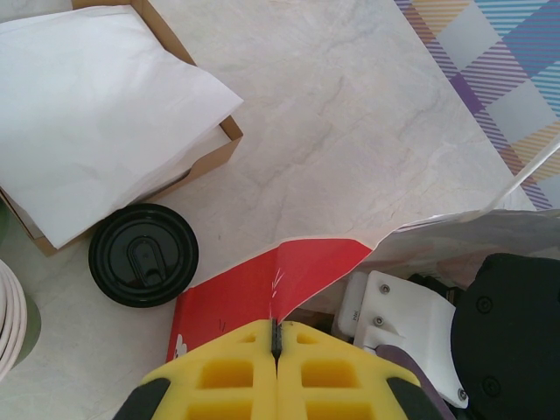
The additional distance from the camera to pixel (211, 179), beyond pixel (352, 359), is 31.4cm.
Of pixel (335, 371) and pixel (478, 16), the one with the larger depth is pixel (478, 16).
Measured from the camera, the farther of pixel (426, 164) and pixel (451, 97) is pixel (451, 97).
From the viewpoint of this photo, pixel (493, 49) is 62.5cm away.
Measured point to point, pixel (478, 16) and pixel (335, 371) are 76.7cm apart.
